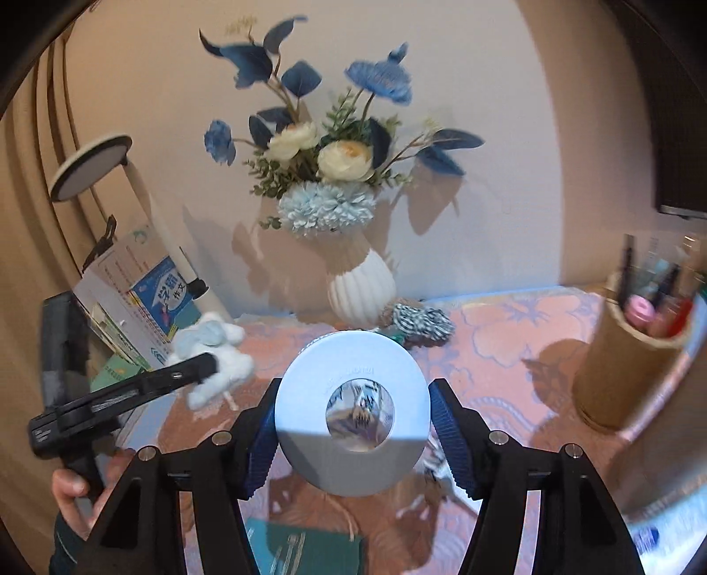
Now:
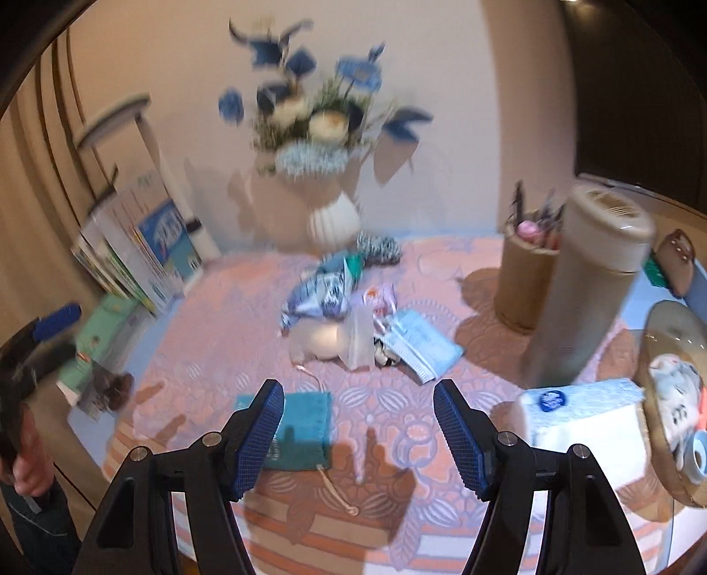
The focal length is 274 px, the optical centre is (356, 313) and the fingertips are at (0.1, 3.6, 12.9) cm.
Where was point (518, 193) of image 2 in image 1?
[627, 257]
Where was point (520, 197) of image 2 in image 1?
[628, 262]
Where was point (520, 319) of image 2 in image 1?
[609, 419]
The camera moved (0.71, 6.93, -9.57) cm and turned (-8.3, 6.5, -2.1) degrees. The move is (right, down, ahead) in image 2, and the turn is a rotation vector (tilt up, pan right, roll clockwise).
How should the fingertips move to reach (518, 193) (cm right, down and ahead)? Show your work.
Same point in image 1: (627, 257)
Lens distortion: too large to triangulate
Depth ≈ 21.5 cm
Right of the camera ≈ 15.9 cm
Down from the camera ≈ -11.9 cm
From the fingertips = (right, down, depth) - fingertips = (15.9, -11.9, 21.5) - (0.1, 3.6, 12.9) = (15.8, -15.5, 8.6) cm
Would closing now pinch that exact spot? no
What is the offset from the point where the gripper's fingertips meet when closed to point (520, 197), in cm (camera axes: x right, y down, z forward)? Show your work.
Same point in image 1: (628, 262)
Lens distortion: too large to triangulate
Depth ≈ 21.6 cm
Right of the camera ≈ 16.2 cm
Down from the camera ≈ -11.5 cm
From the fingertips = (right, down, depth) - fingertips = (16.2, -11.5, 21.6) - (0.1, 3.6, 12.9) = (16.1, -15.1, 8.7) cm
Would closing now pinch that exact spot? no
